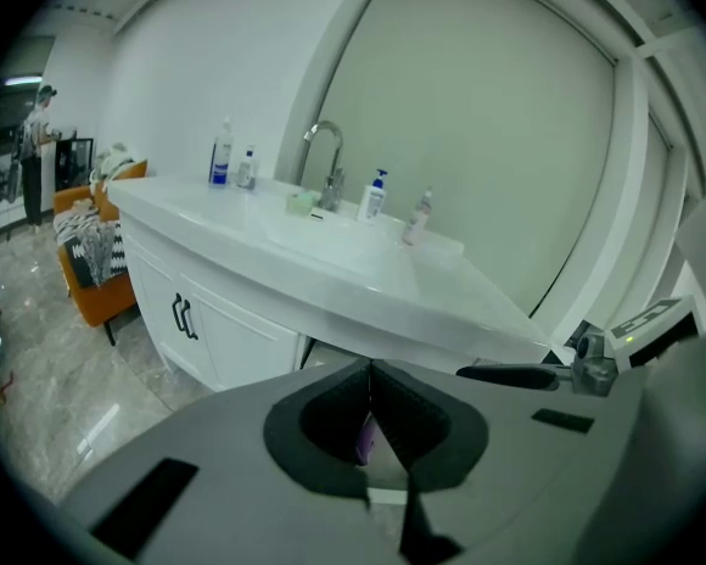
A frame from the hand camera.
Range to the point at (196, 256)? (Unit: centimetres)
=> About 26.7 centimetres.
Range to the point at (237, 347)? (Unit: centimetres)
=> About 35.3 centimetres.
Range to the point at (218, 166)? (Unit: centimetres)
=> About 46.4 centimetres.
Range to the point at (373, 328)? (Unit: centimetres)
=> About 25.3 centimetres.
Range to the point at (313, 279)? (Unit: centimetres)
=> About 19.5 centimetres.
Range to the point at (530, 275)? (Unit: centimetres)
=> About 76.1 centimetres.
